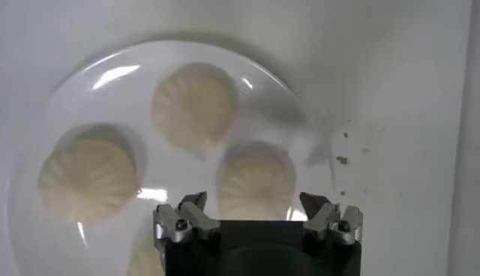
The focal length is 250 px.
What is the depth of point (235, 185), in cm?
26.3
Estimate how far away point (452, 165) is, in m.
0.30
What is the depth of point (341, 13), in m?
0.28
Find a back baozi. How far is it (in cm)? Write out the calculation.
Position in the image: (254, 182)
Edge pixels: (217, 187), (293, 187)
Apparent size = 293 − 217 = 76 px
True size ≈ 8.3 cm
Distance = focal length × true size ÷ apparent size = 250 × 8.3 ÷ 76 = 27.3 cm
